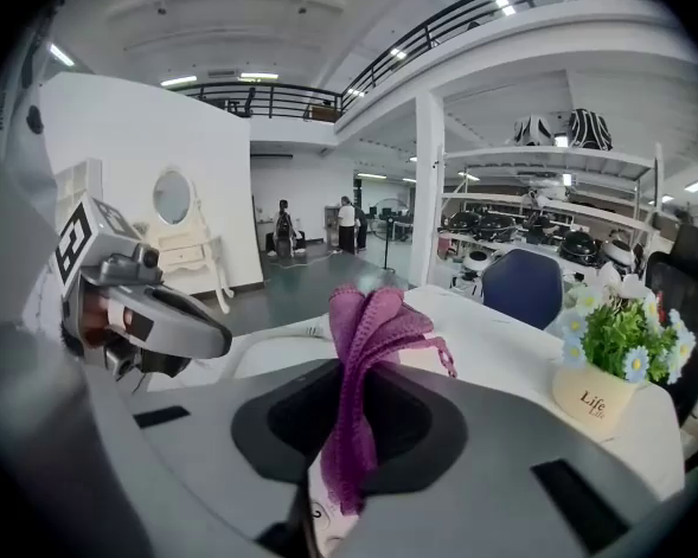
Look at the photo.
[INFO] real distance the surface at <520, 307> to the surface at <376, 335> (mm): 988
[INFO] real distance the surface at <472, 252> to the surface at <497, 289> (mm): 1073
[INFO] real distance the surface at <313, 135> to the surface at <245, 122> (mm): 2059
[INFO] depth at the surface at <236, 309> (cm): 175.9
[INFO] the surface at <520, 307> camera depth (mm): 652
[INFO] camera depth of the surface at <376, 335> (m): 0.095
